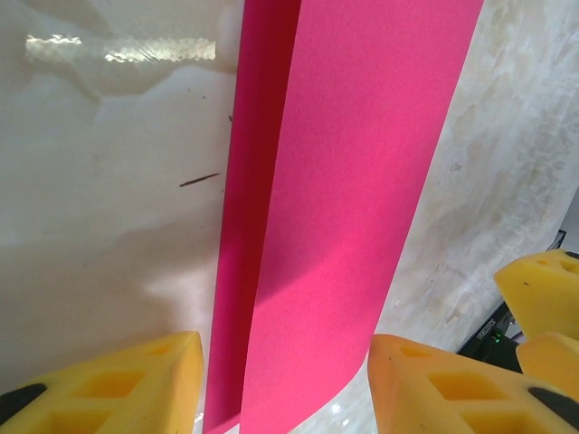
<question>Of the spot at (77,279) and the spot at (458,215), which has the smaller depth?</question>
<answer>the spot at (77,279)</answer>
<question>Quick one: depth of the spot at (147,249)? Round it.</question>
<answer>around 3 inches</answer>
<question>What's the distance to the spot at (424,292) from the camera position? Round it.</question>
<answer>around 9 inches</answer>
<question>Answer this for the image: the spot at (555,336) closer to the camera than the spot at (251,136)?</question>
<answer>no</answer>
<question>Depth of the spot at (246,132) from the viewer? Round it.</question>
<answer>around 3 inches</answer>
